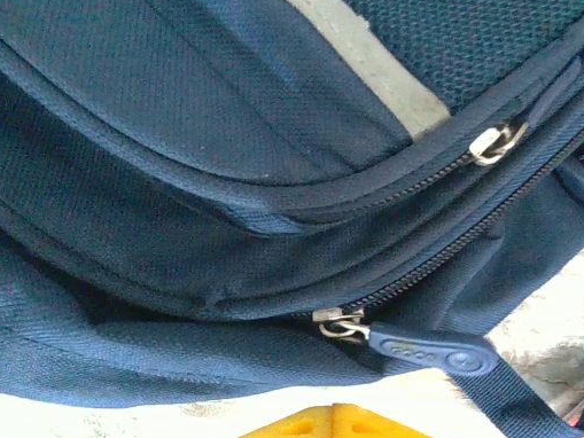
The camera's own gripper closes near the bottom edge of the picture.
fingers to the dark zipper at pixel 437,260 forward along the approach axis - 1.4 inches
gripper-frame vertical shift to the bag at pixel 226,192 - 1.8 inches up
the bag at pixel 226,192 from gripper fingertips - 2.1 inches
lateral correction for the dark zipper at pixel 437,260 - right
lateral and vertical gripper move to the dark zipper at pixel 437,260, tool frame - 1.1 inches right, 0.9 inches up
